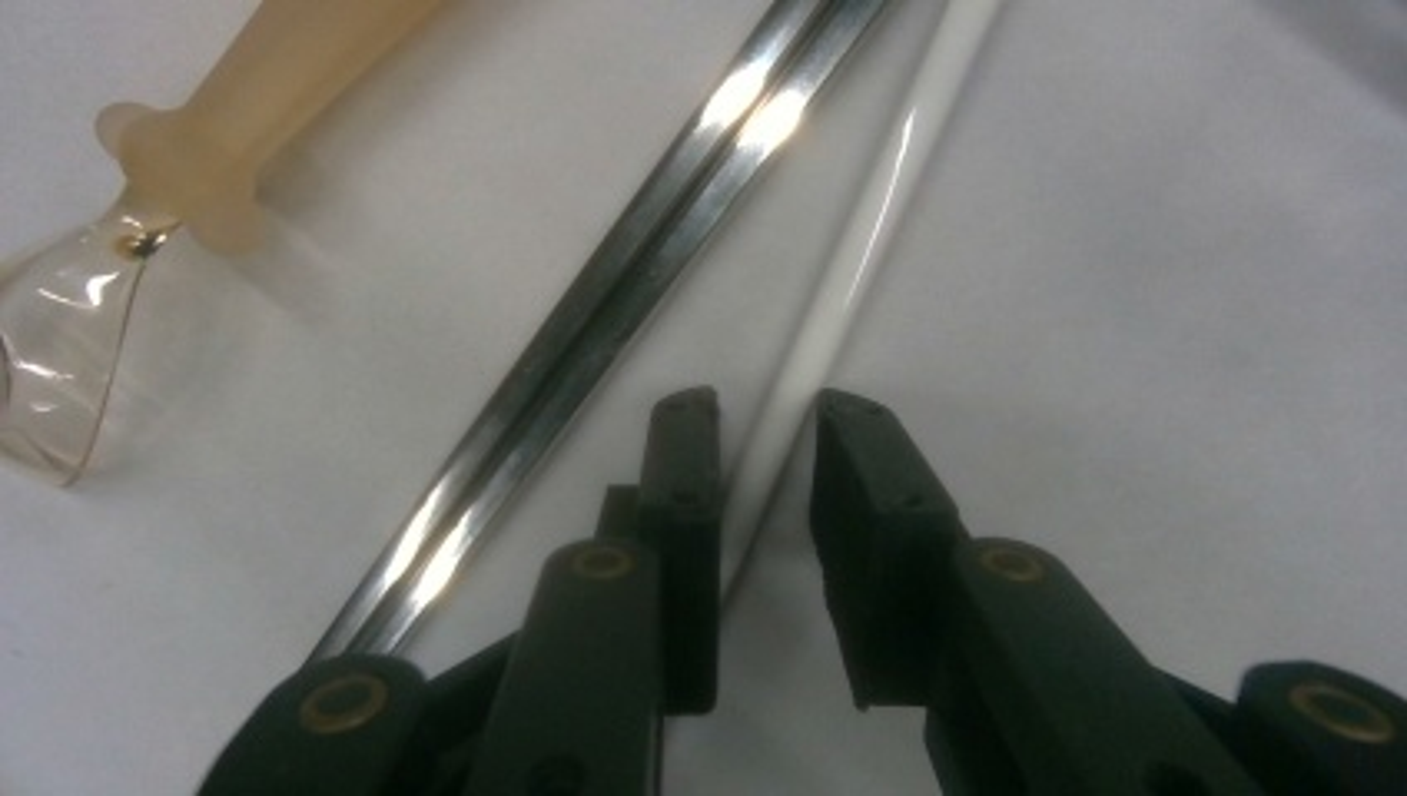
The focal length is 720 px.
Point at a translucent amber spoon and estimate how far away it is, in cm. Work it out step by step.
Position in the image: (194, 150)
Edges: (100, 138), (248, 249)
Span in pixels = √((248 - 100)² + (249 - 138)²) = 185 px
Physical span ≈ 2.6 cm
Distance = focal length · physical span / span in pixels = 720 · 2.6 / 185 = 10.1 cm
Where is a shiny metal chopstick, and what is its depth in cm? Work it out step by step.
Position in the image: (582, 353)
Edges: (562, 303), (621, 346)
Span in pixels = √((621 - 562)² + (346 - 303)²) = 73 px
Physical span ≈ 1.1 cm
Distance = focal length · physical span / span in pixels = 720 · 1.1 / 73 = 10.8 cm
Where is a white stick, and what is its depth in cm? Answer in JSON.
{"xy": [890, 200], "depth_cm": 10.8}
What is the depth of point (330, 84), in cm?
10.4
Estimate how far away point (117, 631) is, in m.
0.115
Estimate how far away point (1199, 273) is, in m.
0.108
